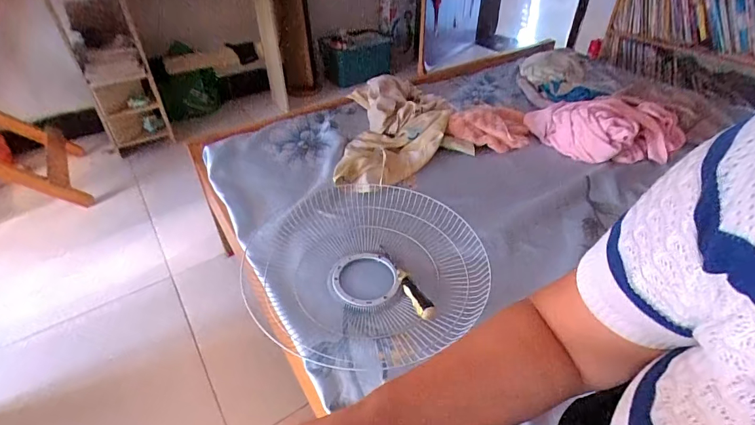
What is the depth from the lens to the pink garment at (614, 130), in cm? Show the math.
Edge pixels: (528, 129), (684, 132)
True size across the view ≈ 42.6 cm
Size in the image = √((684 − 528)² + (132 − 129)²) = 156 px
Focal length ≈ 400 px
Distance from the camera = focal length × true size ÷ size in the image = 400 × 42.6 ÷ 156 = 109.2 cm
